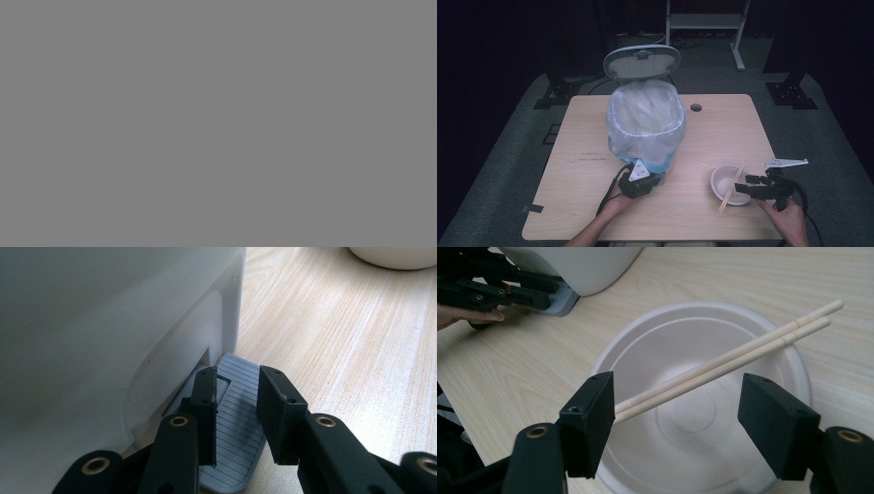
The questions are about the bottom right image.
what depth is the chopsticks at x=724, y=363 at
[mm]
123 mm
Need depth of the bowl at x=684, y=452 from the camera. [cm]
15.4 cm
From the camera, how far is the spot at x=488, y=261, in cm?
26.7 cm
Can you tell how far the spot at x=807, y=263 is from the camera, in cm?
19.7 cm
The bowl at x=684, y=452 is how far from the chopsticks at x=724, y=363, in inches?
2.8 in
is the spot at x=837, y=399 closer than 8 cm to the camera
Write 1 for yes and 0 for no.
0
